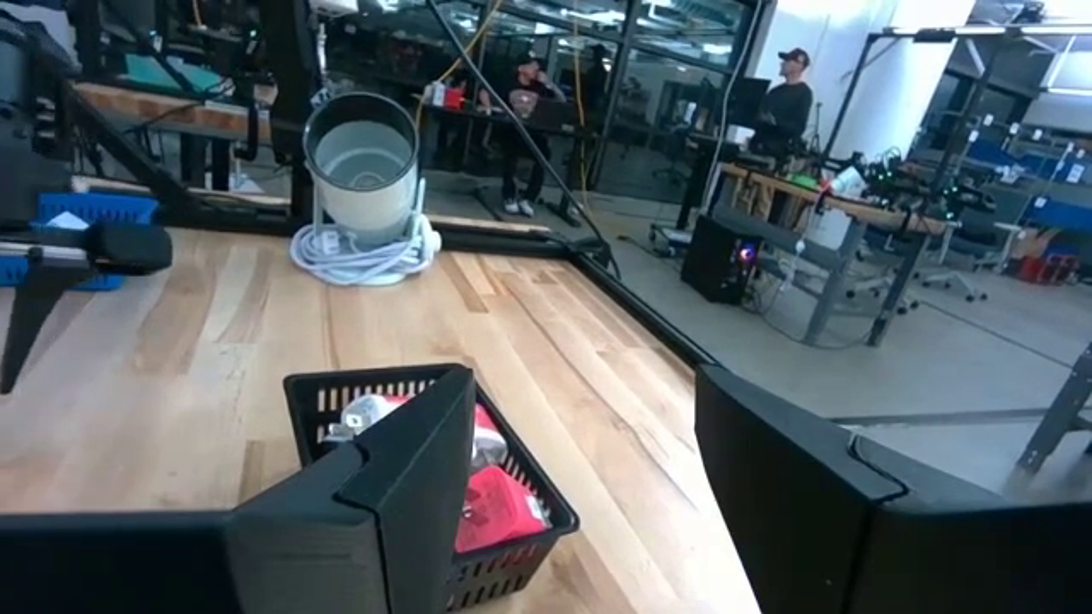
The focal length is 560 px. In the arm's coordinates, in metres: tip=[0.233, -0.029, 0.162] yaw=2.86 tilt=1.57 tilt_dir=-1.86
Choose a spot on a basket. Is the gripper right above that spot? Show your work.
Basket: at (497, 575)
Where the gripper would land: below the picture
Error right in the picture: about -0.007 m
Error up in the picture: about 0.102 m
Picture right, in the arm's axes = (cos(yaw), sin(yaw)) = (cos(2.86), sin(2.86)) = (-0.961, 0.278)
Picture up, in the arm's axes = (-sin(yaw), cos(yaw)) = (-0.278, -0.961)
Move = error right * picture right + error up * picture up = -0.007 * (-0.961, 0.278) + 0.102 * (-0.278, -0.961) = (-0.022, -0.100) m
Target = tip + move = (0.233, -0.029) + (-0.022, -0.100) = (0.211, -0.129) m
Distance to move = sqrt((-0.022)^2 + (-0.100)^2) = 0.102 m
Lined up (within 0.02 m)? 0.102 >= 0.02, so no
